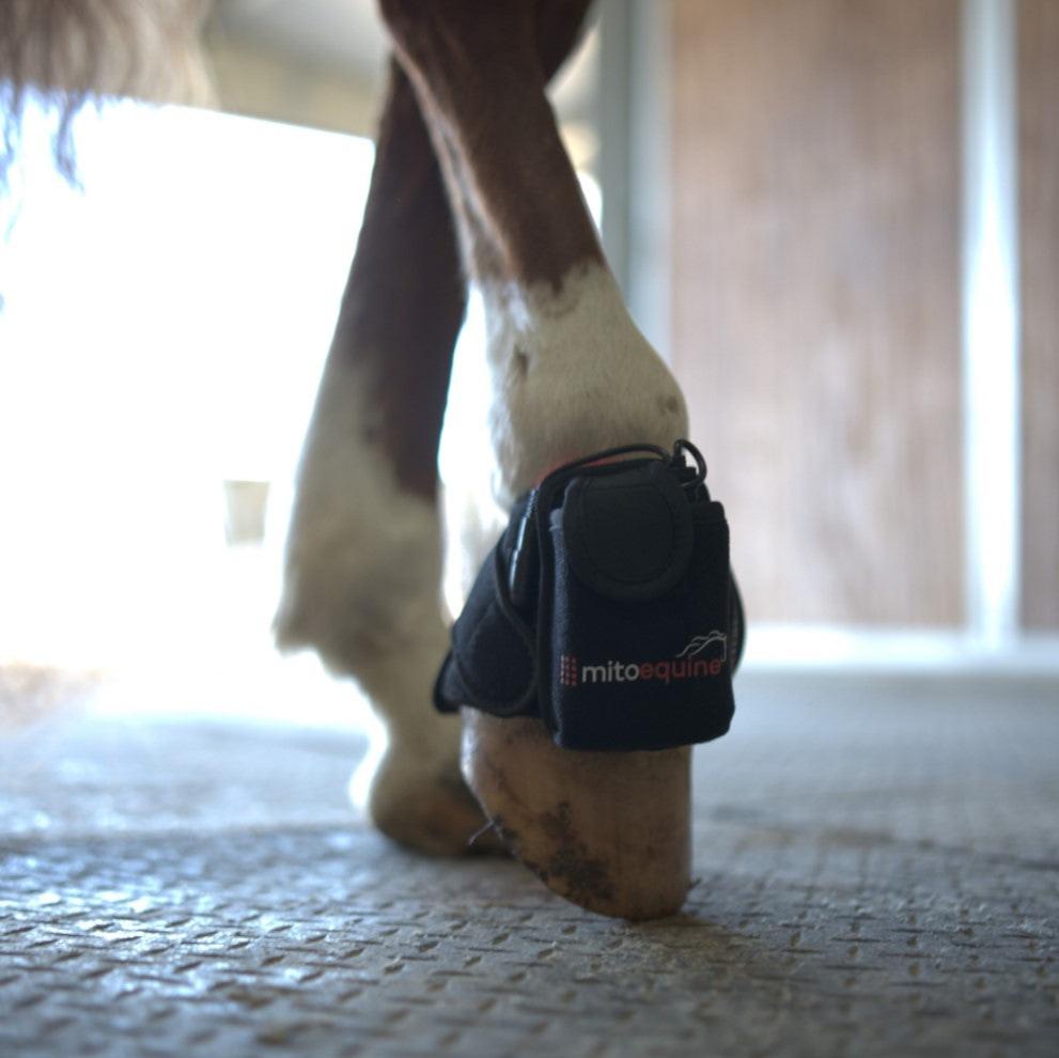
Measured from the camera, the black therapy wrap at x=605, y=608 is 38 in away.
Measured from the camera, point x=175, y=4 is 56 in away.
Measured from the camera, point x=405, y=341 is 51 in away.
Measured from the camera, point x=627, y=634 is 38 in away.
Measured from the camera, point x=500, y=148 is 43 in away.
